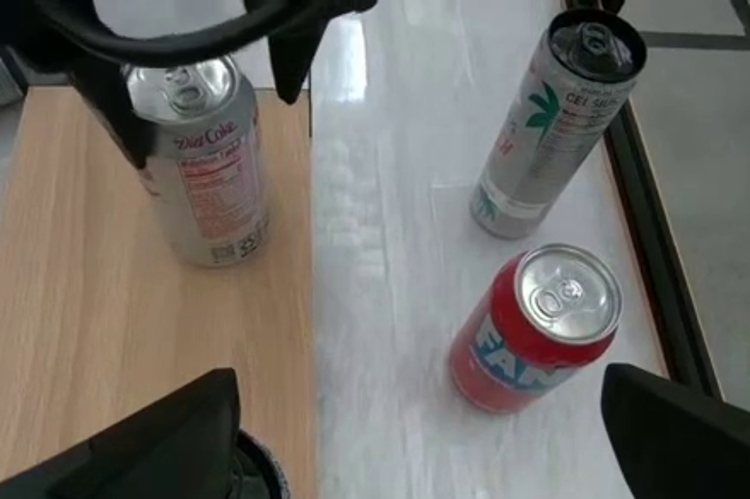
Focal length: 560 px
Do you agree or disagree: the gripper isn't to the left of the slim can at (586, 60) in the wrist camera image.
disagree
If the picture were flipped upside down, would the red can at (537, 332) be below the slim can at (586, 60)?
no
